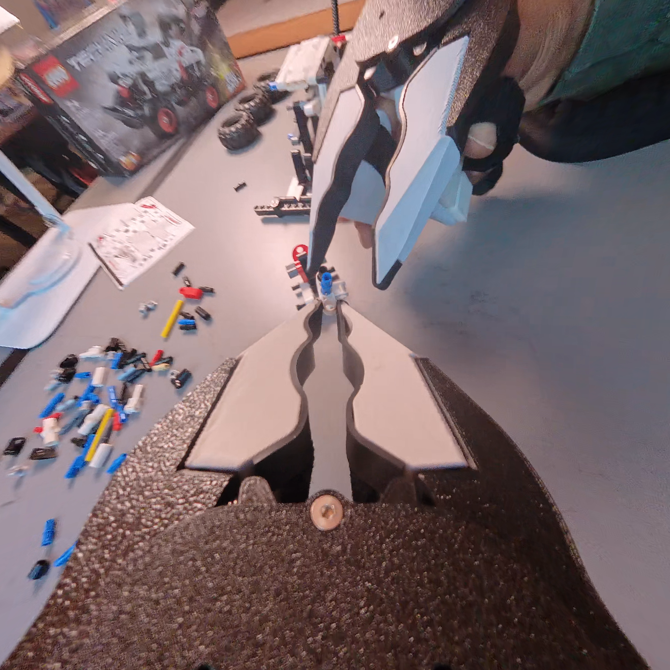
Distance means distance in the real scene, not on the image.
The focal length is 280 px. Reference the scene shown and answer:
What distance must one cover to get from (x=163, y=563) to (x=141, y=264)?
1.168 feet

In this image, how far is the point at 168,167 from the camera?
428 mm

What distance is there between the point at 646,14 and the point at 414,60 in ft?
0.457

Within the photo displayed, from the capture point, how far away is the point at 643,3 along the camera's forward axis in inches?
5.87

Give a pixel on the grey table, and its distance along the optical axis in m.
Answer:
[526, 326], 0.177 m

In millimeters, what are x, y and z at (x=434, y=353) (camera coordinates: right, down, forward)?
(65, 12, 184)

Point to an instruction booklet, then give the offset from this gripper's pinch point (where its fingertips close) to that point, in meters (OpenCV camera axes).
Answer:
[141, 232], offset (-0.242, -0.114, 0.198)

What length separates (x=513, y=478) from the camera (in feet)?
0.203

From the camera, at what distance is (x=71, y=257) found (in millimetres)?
358

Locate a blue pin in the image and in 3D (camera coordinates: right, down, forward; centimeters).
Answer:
[327,288], at (-0.4, -2.3, 14.0)

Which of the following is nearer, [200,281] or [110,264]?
[200,281]

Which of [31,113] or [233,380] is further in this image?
[31,113]

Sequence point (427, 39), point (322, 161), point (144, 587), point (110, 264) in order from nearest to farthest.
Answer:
point (144, 587), point (427, 39), point (322, 161), point (110, 264)

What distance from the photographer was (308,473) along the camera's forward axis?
0.554 ft

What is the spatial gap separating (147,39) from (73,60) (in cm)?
9.8

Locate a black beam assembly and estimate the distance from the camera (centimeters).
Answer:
[286,210], 28.3 centimeters

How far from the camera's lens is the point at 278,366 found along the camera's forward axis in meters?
0.093

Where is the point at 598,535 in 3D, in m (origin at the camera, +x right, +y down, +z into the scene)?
(0.117, 0.089, 0.125)

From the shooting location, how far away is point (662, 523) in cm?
12.1

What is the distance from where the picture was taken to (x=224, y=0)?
2319mm

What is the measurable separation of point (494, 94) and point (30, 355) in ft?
1.468
